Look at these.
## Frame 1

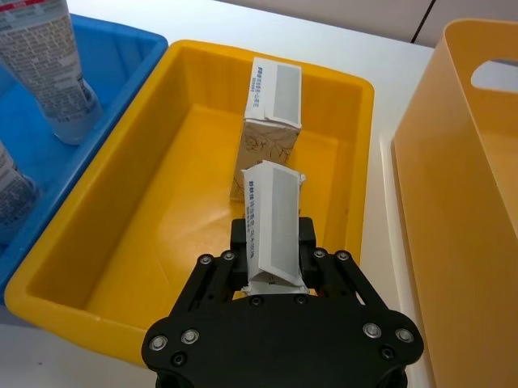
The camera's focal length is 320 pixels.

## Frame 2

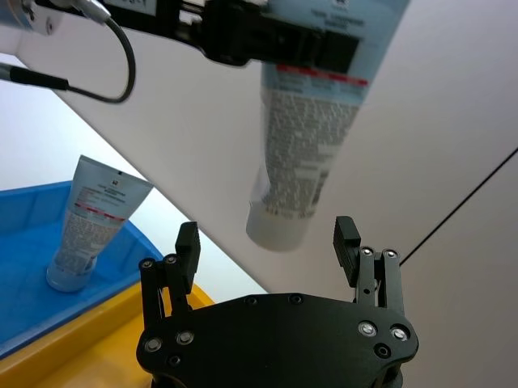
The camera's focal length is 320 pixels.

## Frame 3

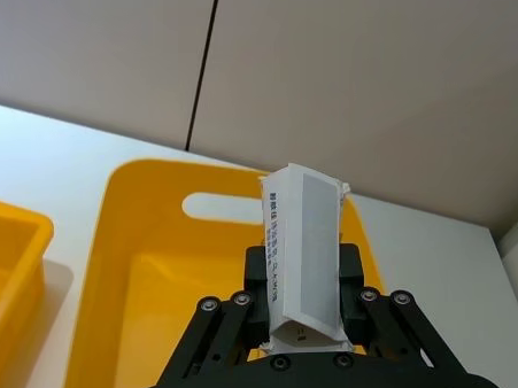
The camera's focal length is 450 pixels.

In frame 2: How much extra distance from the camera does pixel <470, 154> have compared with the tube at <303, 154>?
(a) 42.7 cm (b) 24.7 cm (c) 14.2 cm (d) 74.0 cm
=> (b)
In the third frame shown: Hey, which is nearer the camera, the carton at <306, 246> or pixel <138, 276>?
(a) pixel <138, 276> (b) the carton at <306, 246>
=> (b)
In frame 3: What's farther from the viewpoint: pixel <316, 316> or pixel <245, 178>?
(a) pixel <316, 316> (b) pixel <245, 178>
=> (b)
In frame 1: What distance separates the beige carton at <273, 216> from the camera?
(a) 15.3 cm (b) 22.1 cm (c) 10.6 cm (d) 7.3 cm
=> (a)
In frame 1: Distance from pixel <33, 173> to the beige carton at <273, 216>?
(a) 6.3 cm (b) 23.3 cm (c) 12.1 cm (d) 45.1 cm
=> (b)
